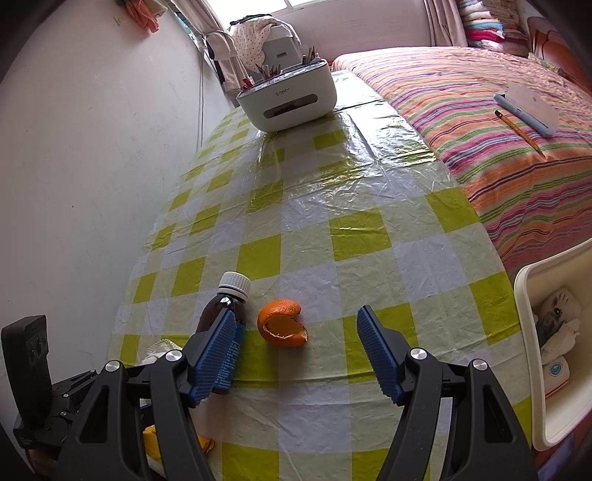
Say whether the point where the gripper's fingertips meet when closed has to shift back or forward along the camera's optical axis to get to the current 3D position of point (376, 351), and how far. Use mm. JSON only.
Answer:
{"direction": "back", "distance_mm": 40}

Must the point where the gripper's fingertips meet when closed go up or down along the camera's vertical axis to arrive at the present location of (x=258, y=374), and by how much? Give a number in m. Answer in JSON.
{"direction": "down", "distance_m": 0.070}

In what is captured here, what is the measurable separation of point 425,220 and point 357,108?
1.138 feet

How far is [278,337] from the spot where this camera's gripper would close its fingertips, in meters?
0.046

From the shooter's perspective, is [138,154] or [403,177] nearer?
[403,177]

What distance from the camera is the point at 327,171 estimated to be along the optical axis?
1.001 ft

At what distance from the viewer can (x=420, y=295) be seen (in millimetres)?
164

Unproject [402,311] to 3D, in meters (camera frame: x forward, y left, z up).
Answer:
(0.163, -0.084, -0.047)

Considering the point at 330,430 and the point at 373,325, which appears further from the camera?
the point at 330,430

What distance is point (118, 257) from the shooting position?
51.8 centimetres

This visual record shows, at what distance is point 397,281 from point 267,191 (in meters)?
0.231

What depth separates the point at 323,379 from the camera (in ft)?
0.510

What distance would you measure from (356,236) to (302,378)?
0.468 ft

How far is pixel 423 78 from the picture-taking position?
0.427 metres

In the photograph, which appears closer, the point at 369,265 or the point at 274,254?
the point at 369,265

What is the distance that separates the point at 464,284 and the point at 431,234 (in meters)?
0.061

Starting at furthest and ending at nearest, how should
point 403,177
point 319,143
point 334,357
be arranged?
point 319,143 > point 403,177 > point 334,357

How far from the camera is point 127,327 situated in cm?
28.4

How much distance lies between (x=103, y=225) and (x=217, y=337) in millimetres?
651

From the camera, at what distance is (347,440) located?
0.119 meters

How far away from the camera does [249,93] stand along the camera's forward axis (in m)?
0.362

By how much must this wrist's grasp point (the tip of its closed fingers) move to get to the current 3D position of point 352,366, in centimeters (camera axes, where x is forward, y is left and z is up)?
(2.4, -4.1, -5.1)

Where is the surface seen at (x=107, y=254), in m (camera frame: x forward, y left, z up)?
(0.479, 0.533, -0.006)

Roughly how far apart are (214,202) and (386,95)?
49.8 cm

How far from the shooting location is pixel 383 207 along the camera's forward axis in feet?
0.755

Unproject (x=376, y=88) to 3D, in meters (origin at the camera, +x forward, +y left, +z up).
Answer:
(0.510, -0.235, 0.476)

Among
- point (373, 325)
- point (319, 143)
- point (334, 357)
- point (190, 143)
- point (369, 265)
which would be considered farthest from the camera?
point (190, 143)
